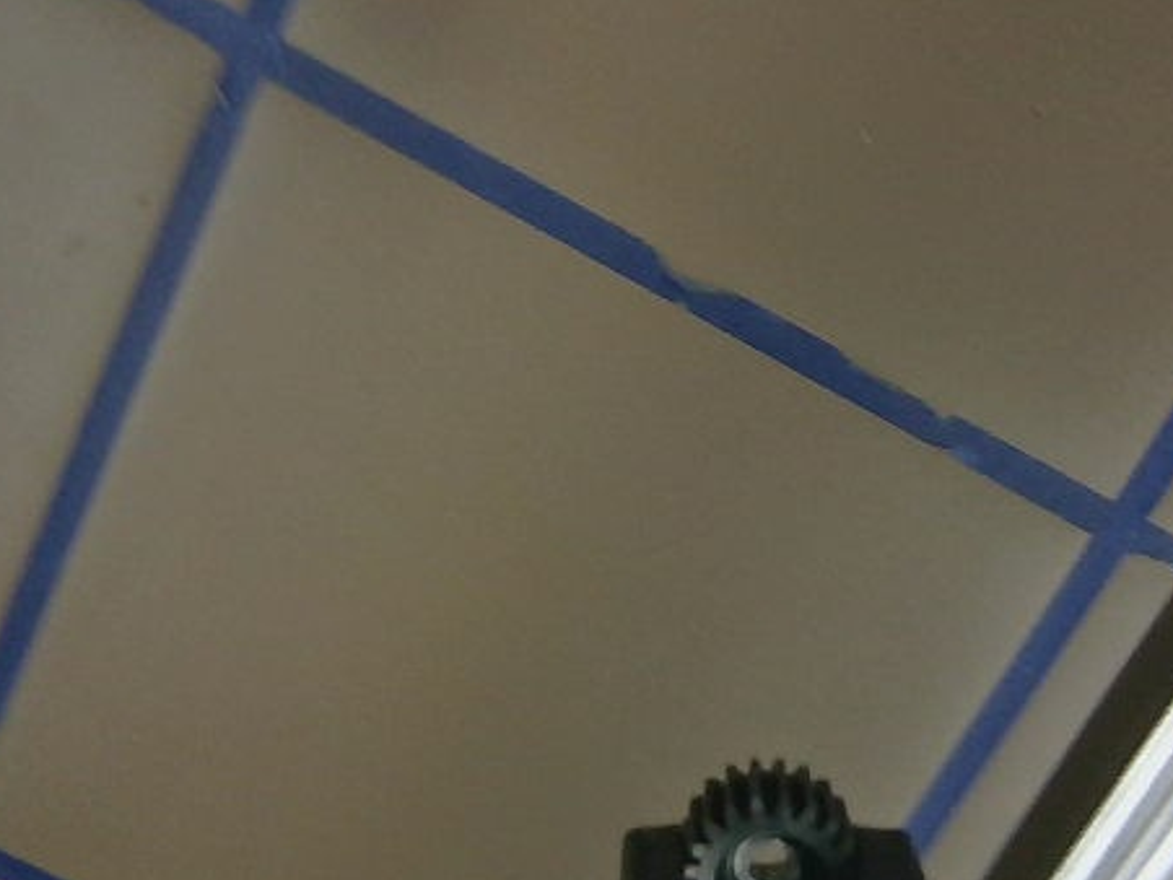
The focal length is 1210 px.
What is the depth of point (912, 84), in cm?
28.0
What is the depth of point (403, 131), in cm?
28.8
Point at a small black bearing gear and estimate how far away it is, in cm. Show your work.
Position in the image: (766, 831)
Opposite edges: (689, 857), (852, 857)
Apparent size = 852 - 689 = 163 px
Physical size ~ 2.0 cm
Depth = focal length * physical size / apparent size = 1210 * 2.0 / 163 = 14.8 cm
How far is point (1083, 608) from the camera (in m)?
0.31
